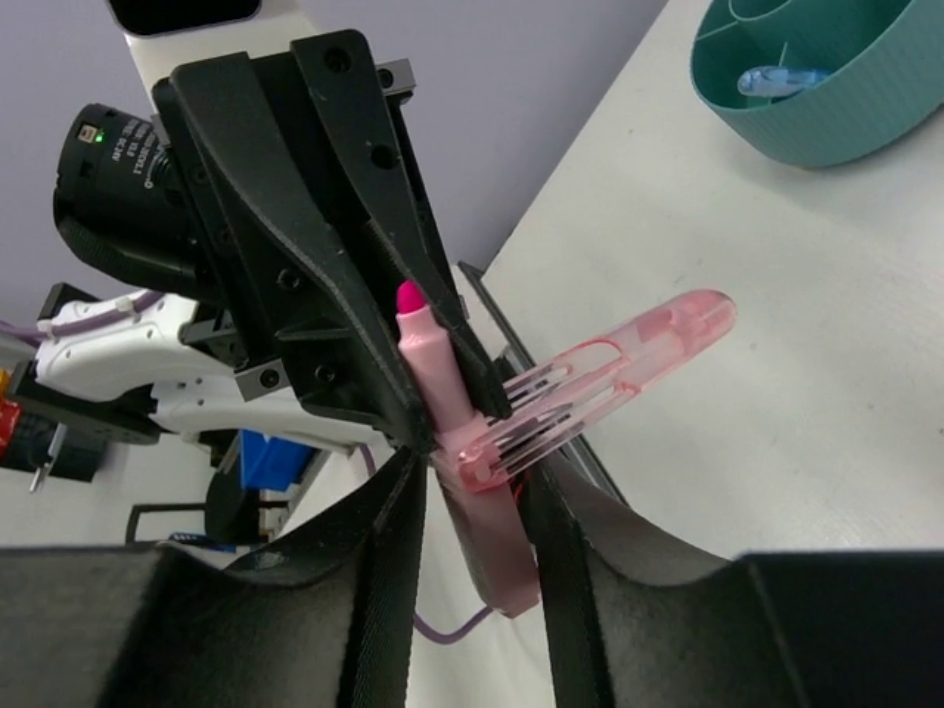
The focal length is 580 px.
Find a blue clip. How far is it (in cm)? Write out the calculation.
Position in the image: (781, 81)
Endpoints: (738, 82), (819, 82)
Apparent size = 819 - 738 = 81 px
Actual size: about 4.5 cm
Distance from the camera = focal length * actual size / apparent size = 580 * 4.5 / 81 = 32.2 cm
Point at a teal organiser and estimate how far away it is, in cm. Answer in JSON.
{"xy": [826, 103], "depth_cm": 32.2}
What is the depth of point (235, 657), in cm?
3.9
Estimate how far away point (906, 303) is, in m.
0.33
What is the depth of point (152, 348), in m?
0.37
